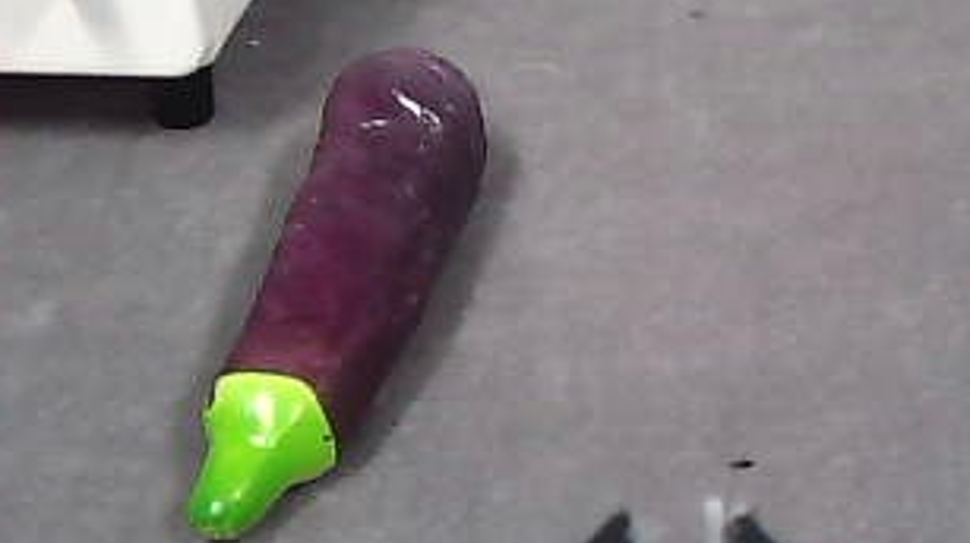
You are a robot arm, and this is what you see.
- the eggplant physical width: 3.5 cm
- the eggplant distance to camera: 34.1 cm
